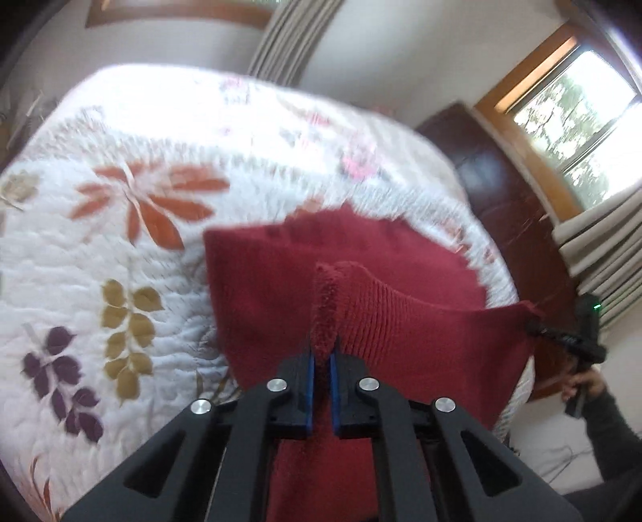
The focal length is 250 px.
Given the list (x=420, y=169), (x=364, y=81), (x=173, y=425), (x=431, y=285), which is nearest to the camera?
(x=173, y=425)

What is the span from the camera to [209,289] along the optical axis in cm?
19.7

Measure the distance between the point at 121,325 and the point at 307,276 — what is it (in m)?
0.173

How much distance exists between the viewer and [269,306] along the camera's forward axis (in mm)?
202

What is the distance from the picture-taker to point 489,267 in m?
0.595

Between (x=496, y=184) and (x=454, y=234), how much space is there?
90.1 centimetres

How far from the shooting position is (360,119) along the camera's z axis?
102.1 centimetres

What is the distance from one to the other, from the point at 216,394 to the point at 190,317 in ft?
0.224

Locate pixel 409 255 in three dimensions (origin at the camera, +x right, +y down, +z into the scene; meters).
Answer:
(0.118, -0.024, 0.315)

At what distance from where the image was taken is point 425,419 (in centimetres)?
6.4

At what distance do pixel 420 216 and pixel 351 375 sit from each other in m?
0.529

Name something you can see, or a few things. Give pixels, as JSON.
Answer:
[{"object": "dark sleeve", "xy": [602, 433]}]

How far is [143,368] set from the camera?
0.475ft

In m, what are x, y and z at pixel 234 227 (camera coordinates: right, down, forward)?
(-0.085, -0.046, 0.230)

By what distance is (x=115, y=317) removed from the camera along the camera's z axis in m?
0.144

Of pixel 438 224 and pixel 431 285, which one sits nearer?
pixel 431 285

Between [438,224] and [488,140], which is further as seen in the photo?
[488,140]

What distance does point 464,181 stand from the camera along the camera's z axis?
3.853ft
